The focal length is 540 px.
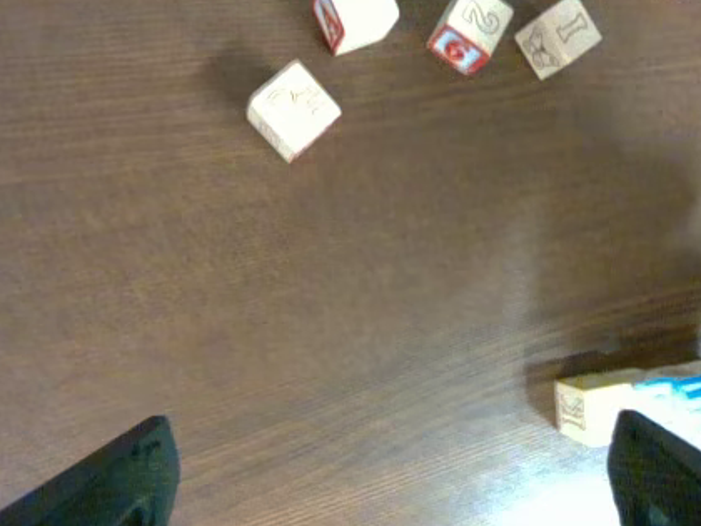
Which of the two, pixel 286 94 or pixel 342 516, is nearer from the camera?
pixel 286 94

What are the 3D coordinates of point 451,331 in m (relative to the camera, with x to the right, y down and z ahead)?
(0.057, 0.038, 0.300)

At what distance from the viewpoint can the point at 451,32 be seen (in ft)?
0.91

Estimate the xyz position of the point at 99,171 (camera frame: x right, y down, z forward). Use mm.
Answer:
(-116, -43, 262)

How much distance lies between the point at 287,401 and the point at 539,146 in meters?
0.21

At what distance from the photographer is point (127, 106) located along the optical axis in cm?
26.5

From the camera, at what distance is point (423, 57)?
30.1 centimetres

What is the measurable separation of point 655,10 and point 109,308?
14.82 inches

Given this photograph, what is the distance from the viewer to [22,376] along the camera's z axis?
0.827 ft

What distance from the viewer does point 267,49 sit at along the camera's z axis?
11.06 inches

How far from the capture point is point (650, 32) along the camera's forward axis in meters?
0.34

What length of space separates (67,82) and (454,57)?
0.19 meters

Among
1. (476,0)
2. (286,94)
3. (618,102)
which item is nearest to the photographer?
(286,94)

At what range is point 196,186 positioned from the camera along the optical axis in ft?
0.89

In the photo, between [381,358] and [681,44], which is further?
[681,44]

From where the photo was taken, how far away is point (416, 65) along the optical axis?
300mm

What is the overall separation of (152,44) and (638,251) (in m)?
0.30

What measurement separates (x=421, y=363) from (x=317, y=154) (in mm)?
125

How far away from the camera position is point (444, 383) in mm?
298

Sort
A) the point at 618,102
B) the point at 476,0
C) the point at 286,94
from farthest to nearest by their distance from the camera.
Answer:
the point at 618,102 → the point at 476,0 → the point at 286,94

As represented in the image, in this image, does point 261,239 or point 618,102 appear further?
point 618,102

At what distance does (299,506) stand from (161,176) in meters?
0.18

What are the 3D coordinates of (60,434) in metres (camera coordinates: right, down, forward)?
(-0.129, 0.077, 0.255)
